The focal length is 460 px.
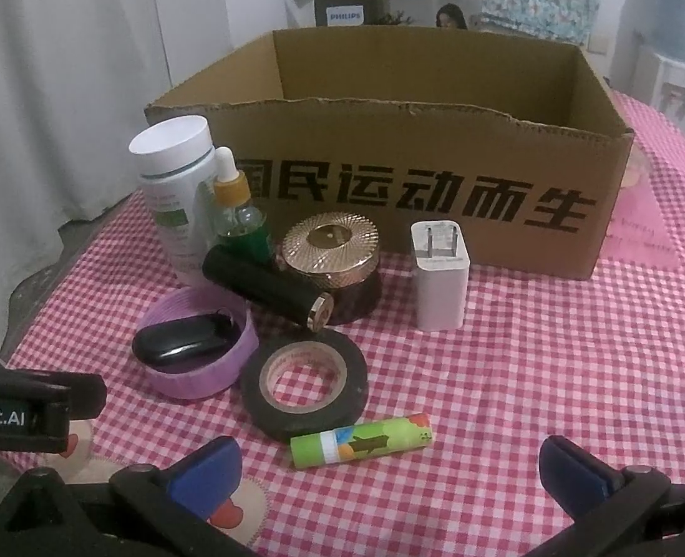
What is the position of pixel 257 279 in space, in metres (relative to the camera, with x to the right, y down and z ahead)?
(-0.046, 0.000, 0.252)

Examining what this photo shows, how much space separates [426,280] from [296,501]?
12.6cm

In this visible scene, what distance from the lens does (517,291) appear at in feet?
0.909

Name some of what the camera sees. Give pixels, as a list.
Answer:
- water dispenser [679, 48]

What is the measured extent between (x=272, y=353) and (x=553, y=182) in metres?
0.179

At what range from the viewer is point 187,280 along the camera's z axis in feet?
1.015

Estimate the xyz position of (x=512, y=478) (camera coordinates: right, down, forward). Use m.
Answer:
(0.076, 0.090, 0.188)

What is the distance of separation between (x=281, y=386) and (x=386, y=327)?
6.9cm

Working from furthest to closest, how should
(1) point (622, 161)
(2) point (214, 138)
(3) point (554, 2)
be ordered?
(3) point (554, 2)
(2) point (214, 138)
(1) point (622, 161)

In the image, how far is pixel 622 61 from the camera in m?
1.476

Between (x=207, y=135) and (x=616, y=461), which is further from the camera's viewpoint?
(x=207, y=135)

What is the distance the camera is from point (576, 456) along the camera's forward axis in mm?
100

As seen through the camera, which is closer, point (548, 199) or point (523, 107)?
point (548, 199)

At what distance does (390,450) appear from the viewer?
0.200 metres

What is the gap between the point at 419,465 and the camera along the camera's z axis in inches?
7.87

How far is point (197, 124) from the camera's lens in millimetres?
261

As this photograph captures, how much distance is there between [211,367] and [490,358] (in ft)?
0.481

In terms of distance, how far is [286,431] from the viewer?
20.9 cm
